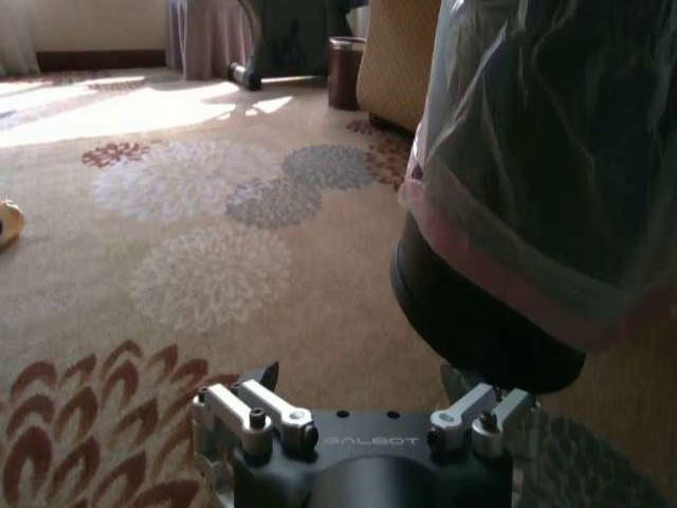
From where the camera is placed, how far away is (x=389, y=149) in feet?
4.585

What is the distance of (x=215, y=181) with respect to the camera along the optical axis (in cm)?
109.1

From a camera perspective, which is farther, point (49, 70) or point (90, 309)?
point (49, 70)

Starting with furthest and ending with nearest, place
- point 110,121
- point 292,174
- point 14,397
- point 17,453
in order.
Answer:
point 110,121
point 292,174
point 14,397
point 17,453

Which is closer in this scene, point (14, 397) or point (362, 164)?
point (14, 397)

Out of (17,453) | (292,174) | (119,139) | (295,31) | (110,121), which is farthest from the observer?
(295,31)

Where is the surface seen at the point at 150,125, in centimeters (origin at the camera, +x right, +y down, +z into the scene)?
(-84.1, -43.3, 149.4)

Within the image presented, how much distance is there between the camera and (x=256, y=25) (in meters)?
2.114

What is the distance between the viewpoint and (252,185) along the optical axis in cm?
108.5

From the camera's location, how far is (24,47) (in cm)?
214.0

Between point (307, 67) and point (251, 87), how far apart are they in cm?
45.0

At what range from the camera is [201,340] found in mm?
603

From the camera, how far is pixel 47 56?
7.391 feet

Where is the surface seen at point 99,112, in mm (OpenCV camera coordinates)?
(-1144, -511, 1606)

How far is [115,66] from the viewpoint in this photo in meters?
2.454

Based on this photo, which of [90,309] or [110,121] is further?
[110,121]

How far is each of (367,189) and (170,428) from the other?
0.777 meters

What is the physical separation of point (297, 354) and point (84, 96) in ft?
6.376

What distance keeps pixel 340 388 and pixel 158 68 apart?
8.770 ft

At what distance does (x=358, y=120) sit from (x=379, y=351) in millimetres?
1261

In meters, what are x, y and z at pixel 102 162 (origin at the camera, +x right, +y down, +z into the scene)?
(-0.823, -0.243, 1.165)

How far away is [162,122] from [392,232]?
1202 mm

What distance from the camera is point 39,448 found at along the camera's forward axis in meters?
0.451
